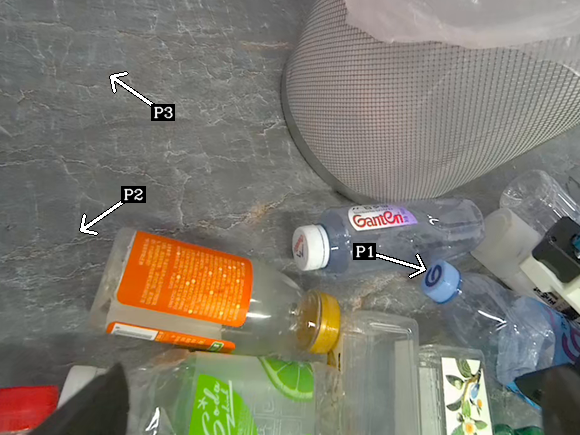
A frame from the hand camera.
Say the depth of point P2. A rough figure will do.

Around 312 mm.

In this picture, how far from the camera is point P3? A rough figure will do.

Around 355 mm.

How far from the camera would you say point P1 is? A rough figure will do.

Around 407 mm.

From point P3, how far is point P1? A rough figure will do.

Around 324 mm.

